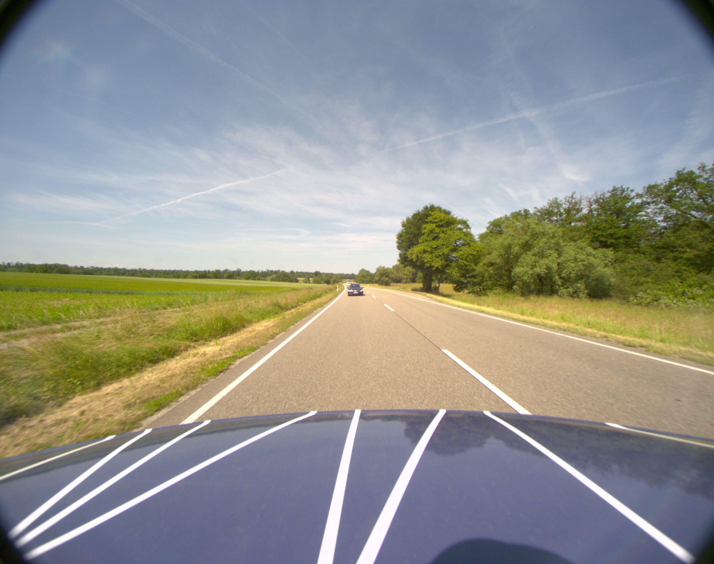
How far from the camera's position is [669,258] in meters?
34.0

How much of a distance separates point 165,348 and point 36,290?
31.6m

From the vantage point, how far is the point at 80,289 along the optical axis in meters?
24.2

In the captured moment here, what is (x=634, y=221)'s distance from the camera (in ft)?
159

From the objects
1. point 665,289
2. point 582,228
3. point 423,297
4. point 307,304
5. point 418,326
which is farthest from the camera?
point 582,228

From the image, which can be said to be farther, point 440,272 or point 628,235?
point 628,235

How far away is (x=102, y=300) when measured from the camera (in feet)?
60.2

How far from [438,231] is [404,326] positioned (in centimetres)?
2550

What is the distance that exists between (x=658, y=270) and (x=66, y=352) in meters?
52.4

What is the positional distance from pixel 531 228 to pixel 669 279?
18.9 m

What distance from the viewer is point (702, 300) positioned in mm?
25886

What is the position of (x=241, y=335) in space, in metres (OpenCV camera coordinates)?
(-3.93, 1.70, 8.47)

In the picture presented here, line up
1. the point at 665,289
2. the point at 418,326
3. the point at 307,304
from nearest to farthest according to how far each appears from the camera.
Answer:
the point at 418,326
the point at 307,304
the point at 665,289

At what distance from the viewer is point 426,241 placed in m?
33.8

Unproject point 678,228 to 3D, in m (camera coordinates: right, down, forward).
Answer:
(45.21, -7.93, 35.47)

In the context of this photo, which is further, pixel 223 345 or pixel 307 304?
pixel 307 304

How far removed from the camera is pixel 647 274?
3287 centimetres

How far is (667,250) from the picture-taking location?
4074cm

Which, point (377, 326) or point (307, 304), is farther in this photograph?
point (307, 304)

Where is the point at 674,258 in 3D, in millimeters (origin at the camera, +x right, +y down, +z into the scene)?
(46608, -3898, 37005)

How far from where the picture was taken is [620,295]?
3197 centimetres

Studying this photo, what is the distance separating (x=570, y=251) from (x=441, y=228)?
1674 centimetres

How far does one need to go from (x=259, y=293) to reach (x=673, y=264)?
2110 inches
